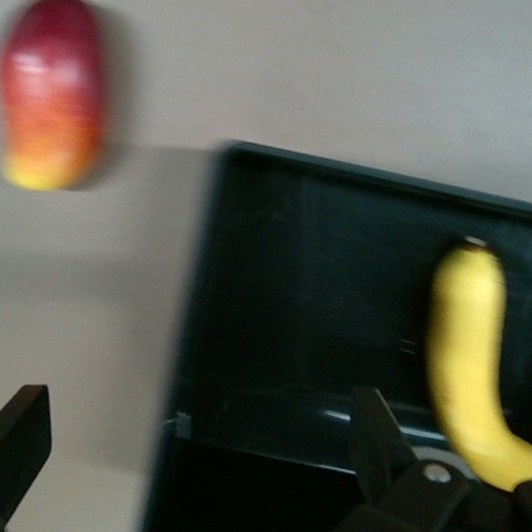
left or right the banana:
right
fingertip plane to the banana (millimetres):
161
